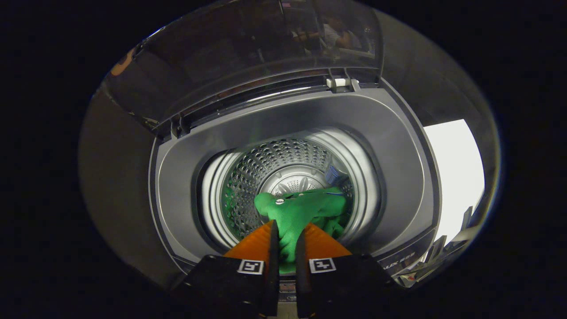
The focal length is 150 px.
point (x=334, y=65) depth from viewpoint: 12.8 cm
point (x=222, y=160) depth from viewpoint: 22.5 cm
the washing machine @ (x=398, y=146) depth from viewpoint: 13.1 cm
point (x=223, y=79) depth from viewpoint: 13.4 cm
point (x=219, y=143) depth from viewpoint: 19.5 cm
